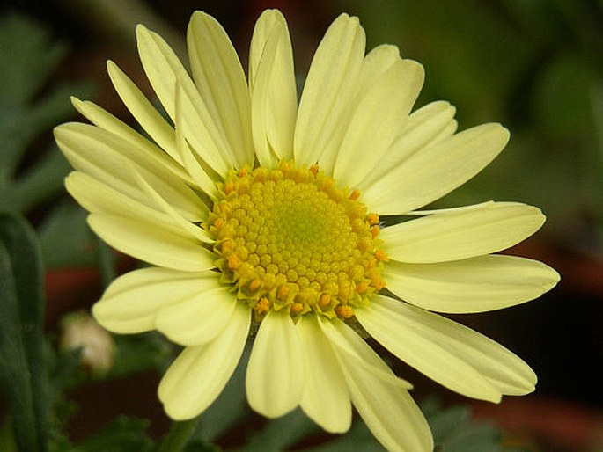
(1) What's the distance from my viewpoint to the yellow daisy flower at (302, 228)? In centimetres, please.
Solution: 13.2
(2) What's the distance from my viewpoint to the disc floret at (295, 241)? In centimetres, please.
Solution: 13.1
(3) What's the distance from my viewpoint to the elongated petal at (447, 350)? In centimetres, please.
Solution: 12.3
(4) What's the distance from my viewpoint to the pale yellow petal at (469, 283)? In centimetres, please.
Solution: 12.7
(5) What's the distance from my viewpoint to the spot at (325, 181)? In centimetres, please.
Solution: 13.7
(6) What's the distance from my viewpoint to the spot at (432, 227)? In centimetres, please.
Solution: 13.3
